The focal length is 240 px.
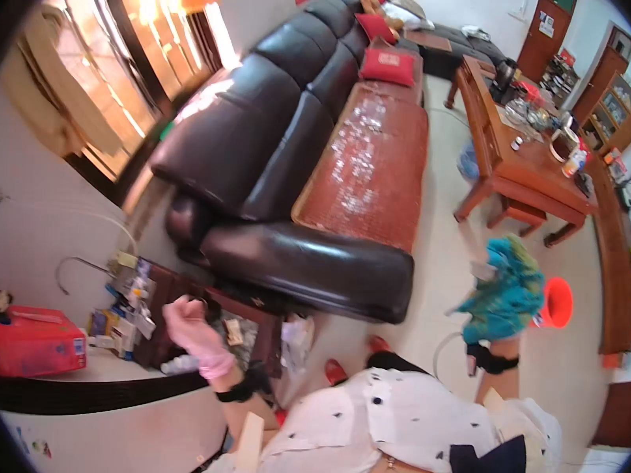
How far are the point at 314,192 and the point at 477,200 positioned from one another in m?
0.986

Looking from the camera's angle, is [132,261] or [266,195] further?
[266,195]

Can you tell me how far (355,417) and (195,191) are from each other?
32.45 inches

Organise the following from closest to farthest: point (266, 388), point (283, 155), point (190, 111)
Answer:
point (266, 388)
point (190, 111)
point (283, 155)

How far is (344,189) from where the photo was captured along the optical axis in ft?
3.802

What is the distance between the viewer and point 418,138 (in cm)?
123.4

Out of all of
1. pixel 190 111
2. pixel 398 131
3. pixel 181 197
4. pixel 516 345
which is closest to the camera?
pixel 516 345

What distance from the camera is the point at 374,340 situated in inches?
47.92

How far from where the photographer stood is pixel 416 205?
1.067 metres

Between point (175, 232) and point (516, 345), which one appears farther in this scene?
point (175, 232)

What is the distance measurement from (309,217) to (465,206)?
101.0 cm

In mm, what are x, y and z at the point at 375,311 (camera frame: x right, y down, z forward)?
(203, 257, 790)

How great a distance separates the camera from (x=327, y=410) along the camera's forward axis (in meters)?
0.244

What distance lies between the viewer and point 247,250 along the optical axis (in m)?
0.819

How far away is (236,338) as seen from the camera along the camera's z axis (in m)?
0.800

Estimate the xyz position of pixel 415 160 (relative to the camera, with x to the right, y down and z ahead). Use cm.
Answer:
(53.0, -41.0, 118.0)

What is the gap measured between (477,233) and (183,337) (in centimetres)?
169.0

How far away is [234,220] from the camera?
0.850 metres

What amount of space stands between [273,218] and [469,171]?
142.1 centimetres

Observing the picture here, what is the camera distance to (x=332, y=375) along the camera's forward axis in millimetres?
1135

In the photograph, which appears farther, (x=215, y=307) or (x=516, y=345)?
(x=215, y=307)

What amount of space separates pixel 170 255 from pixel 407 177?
1169mm

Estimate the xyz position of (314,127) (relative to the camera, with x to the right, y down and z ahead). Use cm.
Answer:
(-1.2, -55.3, 114.6)
